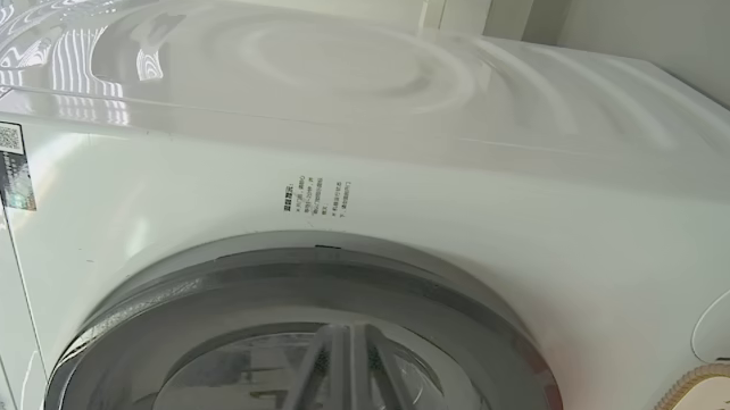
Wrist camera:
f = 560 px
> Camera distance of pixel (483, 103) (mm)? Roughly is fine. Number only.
498
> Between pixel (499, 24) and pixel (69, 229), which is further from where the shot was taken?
pixel (499, 24)
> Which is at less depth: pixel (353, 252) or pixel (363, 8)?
pixel (353, 252)
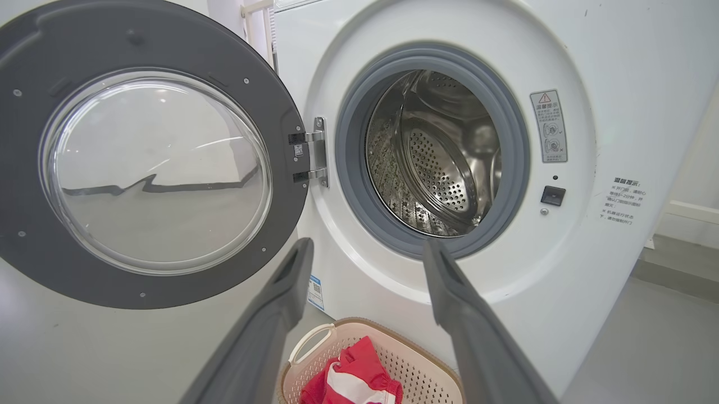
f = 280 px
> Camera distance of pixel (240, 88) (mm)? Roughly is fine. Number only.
398
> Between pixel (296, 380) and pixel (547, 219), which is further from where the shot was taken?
pixel (296, 380)
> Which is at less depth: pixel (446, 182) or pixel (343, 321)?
pixel (343, 321)
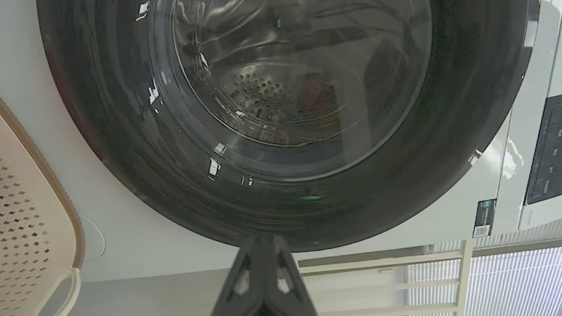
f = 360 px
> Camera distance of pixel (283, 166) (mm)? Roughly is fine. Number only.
448
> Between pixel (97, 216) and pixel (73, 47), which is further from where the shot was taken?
pixel (97, 216)
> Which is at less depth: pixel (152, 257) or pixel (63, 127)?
pixel (63, 127)
